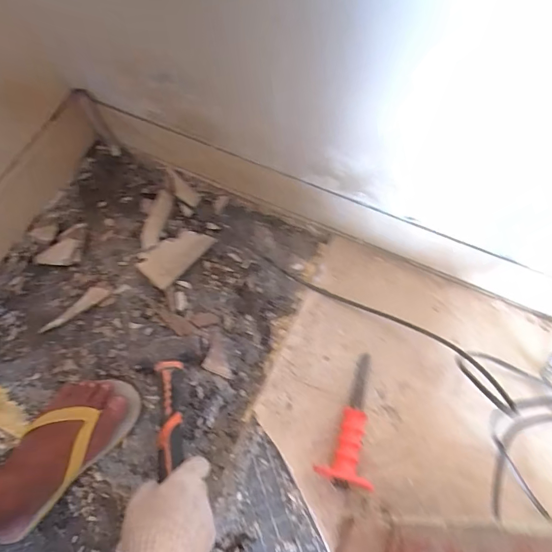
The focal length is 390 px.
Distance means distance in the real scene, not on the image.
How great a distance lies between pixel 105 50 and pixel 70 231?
12.25 inches

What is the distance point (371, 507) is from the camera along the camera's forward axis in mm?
541

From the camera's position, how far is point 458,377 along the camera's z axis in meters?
0.60

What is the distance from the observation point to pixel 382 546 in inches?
18.69

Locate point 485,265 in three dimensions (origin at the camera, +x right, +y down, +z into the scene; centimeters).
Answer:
(33.6, -1.7, 63.2)

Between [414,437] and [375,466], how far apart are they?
74 mm

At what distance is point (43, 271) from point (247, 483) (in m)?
0.47

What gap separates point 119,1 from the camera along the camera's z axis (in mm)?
362

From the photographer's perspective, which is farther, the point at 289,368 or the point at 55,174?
the point at 55,174

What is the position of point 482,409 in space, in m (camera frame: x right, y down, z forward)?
(0.305, 0.197, 0.581)

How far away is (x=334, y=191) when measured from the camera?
22.25 inches

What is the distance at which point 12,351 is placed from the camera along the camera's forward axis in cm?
60.7

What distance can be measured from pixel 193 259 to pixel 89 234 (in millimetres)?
190

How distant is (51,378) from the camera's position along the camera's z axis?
0.59 metres

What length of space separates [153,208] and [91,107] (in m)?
0.18

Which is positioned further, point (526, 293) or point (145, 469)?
point (526, 293)

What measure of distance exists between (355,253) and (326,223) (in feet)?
0.23

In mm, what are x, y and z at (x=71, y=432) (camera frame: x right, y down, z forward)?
(-279, 213, 535)

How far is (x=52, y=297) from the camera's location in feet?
2.09

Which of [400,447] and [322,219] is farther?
[322,219]

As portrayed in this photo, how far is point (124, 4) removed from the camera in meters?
0.36
